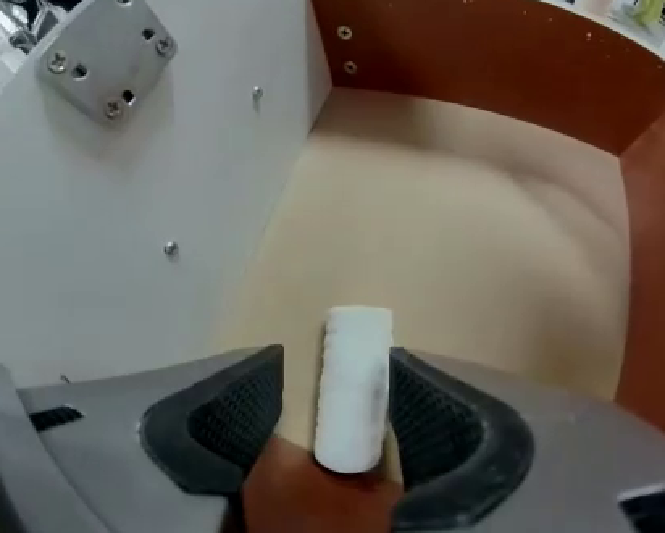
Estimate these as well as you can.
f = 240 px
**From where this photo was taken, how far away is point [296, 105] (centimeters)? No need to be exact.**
15 centimeters

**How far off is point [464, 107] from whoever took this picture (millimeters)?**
160 millimeters

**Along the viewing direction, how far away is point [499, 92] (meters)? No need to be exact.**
0.13 meters

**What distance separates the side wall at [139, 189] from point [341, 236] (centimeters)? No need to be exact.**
12 centimeters

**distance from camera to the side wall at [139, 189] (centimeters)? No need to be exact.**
8 centimeters

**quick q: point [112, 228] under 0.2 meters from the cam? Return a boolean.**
true

